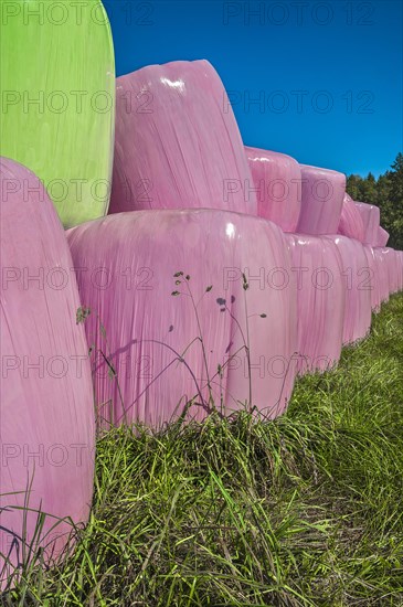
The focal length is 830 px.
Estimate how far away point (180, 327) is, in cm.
432.2
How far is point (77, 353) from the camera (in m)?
3.477
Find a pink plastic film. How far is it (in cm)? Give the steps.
Location: (173, 318)
Endpoints: (72, 230), (290, 384)
Size in pixels = √((290 - 72)² + (384 - 230)²) = 267 px
Physical size ≈ 140.0 cm
Distance = focal length × physical size / size in pixels = 830 × 140.0 / 267 = 435.2 cm
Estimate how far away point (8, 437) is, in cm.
322.2
